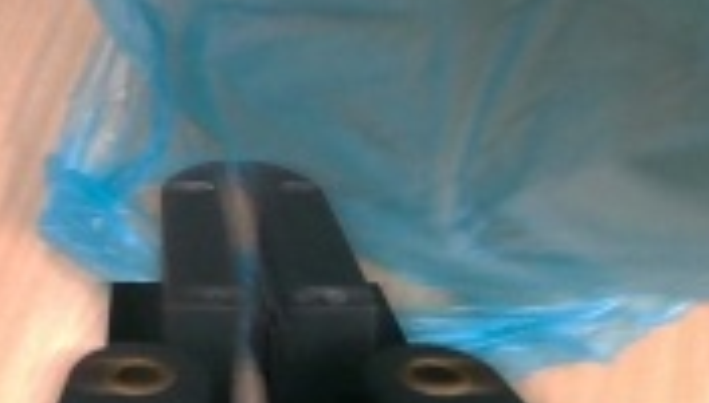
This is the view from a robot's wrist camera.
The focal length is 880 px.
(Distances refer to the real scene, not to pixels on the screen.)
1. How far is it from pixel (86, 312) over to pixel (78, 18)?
94 mm.
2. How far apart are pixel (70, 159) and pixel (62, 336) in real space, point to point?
54 mm.
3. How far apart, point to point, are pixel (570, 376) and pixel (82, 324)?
172 mm.
